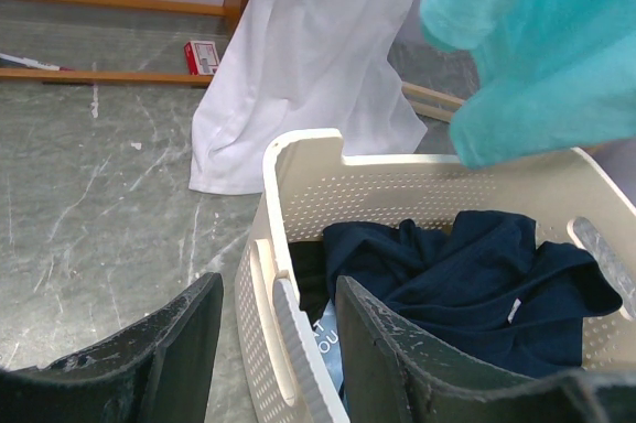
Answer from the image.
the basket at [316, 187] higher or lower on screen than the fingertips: higher
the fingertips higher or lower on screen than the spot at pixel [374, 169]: lower
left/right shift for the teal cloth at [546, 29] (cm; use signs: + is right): 18.1
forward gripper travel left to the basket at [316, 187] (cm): 20.4
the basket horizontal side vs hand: right
